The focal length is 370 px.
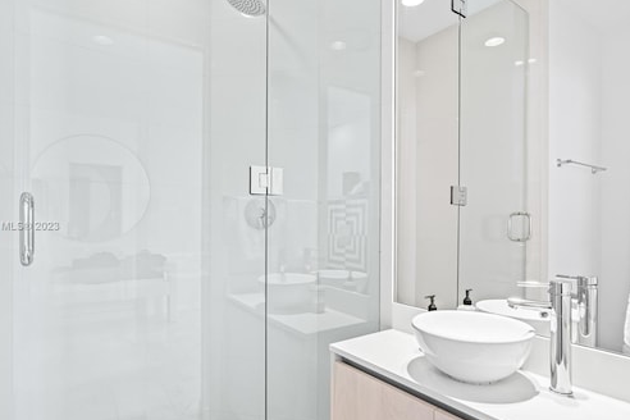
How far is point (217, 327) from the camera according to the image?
1660 mm

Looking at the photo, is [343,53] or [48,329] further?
[343,53]

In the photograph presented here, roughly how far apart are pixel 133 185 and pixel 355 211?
94 cm

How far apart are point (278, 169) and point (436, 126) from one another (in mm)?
649

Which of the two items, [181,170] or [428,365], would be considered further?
[181,170]

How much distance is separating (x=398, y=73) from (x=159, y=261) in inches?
51.4

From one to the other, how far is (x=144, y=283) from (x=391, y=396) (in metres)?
1.11

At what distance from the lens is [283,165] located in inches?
61.0

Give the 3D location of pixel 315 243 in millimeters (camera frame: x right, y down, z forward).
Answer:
(1, 148, 1597)

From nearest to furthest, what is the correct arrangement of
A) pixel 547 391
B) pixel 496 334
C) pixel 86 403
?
pixel 547 391 < pixel 496 334 < pixel 86 403

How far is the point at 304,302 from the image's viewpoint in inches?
61.8

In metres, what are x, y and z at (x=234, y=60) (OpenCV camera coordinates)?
(-0.36, -0.66, 1.67)

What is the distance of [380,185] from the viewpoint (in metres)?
1.63

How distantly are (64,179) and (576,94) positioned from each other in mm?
1696

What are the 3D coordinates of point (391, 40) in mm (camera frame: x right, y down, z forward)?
(319, -714, 1614)

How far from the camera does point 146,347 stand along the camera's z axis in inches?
61.4

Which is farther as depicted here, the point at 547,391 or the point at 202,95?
the point at 202,95

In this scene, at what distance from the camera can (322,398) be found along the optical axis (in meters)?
1.50

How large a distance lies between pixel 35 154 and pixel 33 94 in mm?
209

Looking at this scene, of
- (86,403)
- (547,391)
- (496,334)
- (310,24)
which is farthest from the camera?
(310,24)

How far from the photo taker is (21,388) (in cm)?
124

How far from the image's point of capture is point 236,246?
1641 millimetres

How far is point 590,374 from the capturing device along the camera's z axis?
98cm
